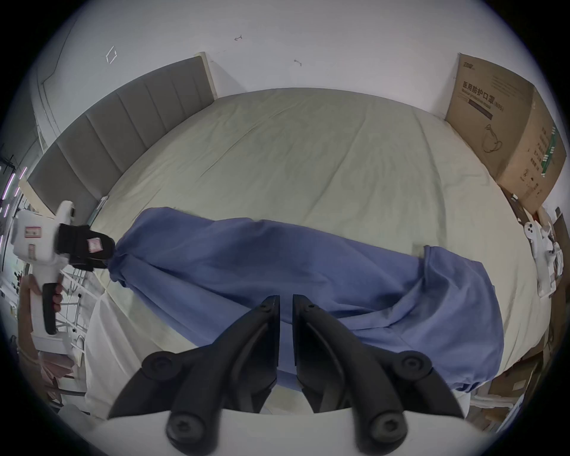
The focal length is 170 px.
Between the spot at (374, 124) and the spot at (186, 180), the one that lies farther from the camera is the spot at (374, 124).
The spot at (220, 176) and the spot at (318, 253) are 25 centimetres apart.
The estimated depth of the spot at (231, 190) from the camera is 29 centimetres.
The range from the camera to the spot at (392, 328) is 14 centimetres.
